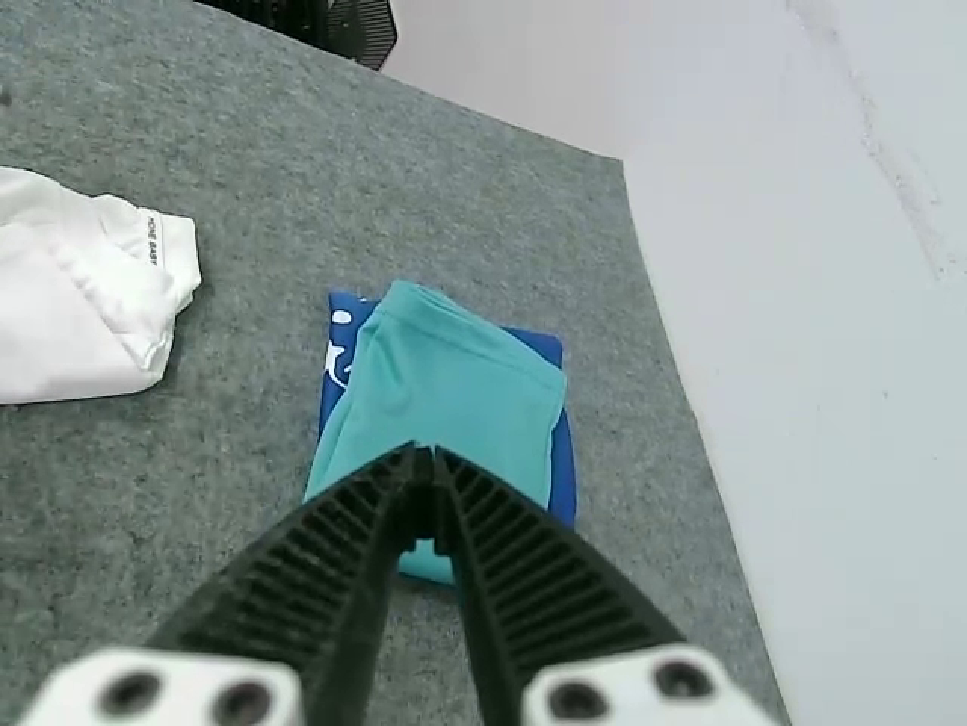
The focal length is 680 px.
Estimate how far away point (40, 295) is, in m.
0.334
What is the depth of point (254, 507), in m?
0.362
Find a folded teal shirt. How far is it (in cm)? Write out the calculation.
Pixel: (451, 397)
Opposite edges: (346, 389), (556, 420)
Apparent size = sqrt((556 - 346)^2 + (420 - 389)^2) = 212 px
Real size ≈ 13.9 cm
Depth = focal length * real size / apparent size = 680 * 13.9 / 212 = 44.6 cm
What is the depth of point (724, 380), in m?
0.603
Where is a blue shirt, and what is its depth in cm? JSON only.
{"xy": [559, 448], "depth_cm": 47.5}
